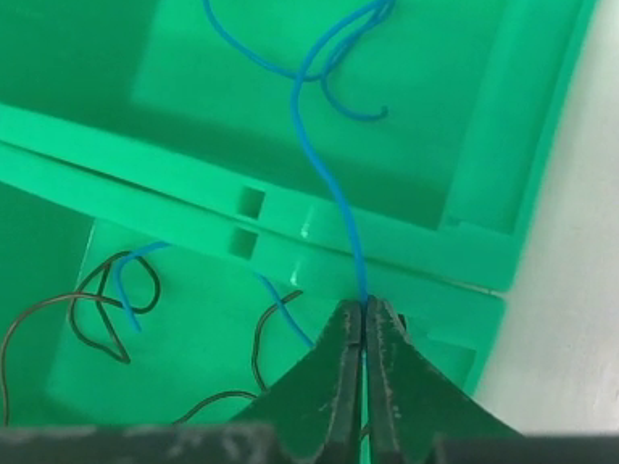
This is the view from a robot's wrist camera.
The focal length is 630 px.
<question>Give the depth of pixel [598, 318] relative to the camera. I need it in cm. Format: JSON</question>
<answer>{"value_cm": 18.2}</answer>
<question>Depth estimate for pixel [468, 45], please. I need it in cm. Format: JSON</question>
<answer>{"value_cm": 20.2}</answer>
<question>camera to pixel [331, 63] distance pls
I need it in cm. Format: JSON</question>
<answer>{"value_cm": 22.1}</answer>
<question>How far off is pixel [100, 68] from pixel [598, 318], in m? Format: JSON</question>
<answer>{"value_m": 0.197}</answer>
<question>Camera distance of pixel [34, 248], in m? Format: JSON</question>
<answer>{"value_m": 0.240}</answer>
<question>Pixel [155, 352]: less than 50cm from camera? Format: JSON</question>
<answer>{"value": true}</answer>
